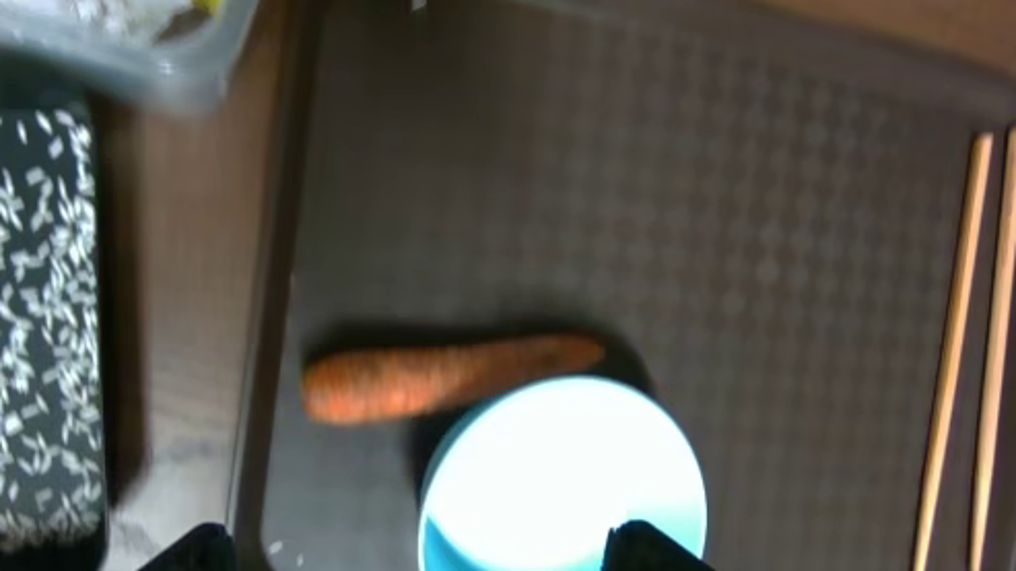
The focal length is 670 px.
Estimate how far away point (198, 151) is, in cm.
26.7
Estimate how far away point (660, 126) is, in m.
0.310
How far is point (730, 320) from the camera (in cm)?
32.3
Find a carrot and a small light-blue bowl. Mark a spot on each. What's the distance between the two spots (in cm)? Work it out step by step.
Carrot: pixel (386, 382), depth ~ 25.9 cm
Small light-blue bowl: pixel (565, 462), depth ~ 30.6 cm
Gap across the image ~ 8.9 cm
Depth gap = 30.6 - 25.9 = 4.7 cm
Total distance = sqrt(gap across the image**2 + depth gap**2) = sqrt(8.9**2 + 4.7**2) = 10.1 cm
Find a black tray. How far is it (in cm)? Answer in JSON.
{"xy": [598, 151], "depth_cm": 30.3}
